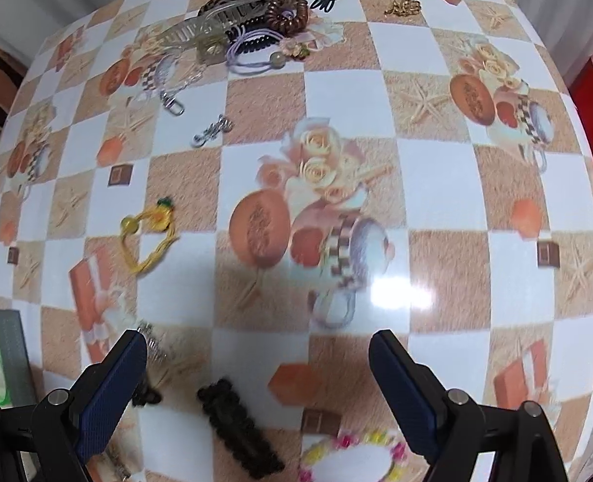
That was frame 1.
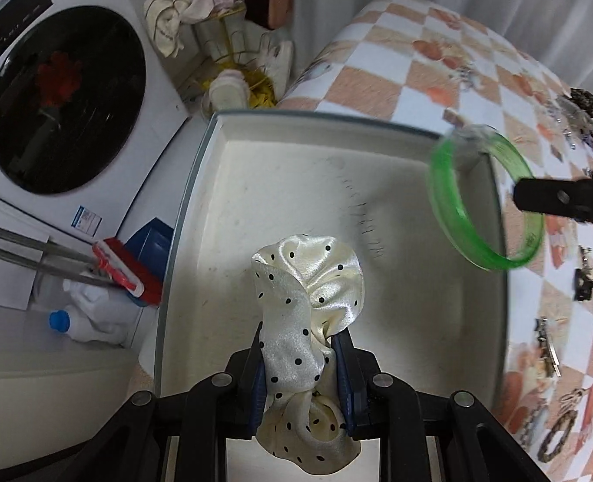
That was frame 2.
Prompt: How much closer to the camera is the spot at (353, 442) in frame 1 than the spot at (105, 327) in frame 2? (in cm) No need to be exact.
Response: 45 centimetres.

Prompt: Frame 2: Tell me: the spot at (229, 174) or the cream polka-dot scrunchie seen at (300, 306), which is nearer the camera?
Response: The cream polka-dot scrunchie seen at (300, 306).

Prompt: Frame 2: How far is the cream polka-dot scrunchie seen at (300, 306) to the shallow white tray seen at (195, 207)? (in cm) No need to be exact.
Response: 11 centimetres.

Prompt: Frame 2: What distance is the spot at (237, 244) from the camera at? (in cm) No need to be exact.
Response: 18 centimetres.

